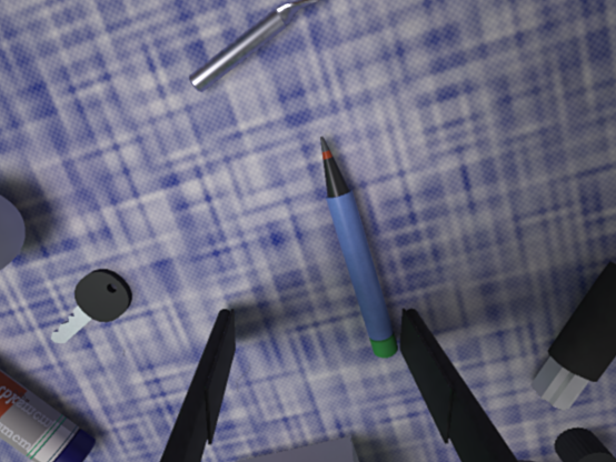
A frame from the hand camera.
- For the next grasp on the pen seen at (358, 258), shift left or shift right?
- Confirmed: right.
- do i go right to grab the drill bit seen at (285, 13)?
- No
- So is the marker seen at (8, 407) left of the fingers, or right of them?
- Confirmed: left.
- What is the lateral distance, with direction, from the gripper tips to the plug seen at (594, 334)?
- Estimate: 9.4 centimeters right.
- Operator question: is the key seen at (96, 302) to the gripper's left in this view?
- Yes
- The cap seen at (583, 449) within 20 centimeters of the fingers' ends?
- Yes
